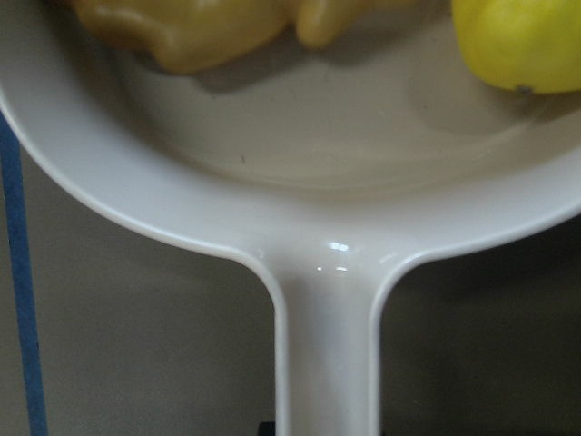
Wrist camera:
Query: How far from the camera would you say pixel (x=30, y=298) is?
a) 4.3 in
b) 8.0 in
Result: b
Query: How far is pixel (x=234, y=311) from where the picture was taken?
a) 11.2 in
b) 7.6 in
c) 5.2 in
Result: b
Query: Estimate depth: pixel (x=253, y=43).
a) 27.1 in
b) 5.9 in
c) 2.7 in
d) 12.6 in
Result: b
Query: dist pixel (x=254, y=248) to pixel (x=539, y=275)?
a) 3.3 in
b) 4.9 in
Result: b
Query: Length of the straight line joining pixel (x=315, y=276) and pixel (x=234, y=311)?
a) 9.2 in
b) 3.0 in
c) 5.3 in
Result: b
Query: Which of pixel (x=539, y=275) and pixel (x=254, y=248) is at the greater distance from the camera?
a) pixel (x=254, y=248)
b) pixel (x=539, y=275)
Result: b
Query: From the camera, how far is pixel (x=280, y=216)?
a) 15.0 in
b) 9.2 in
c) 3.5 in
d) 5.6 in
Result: d
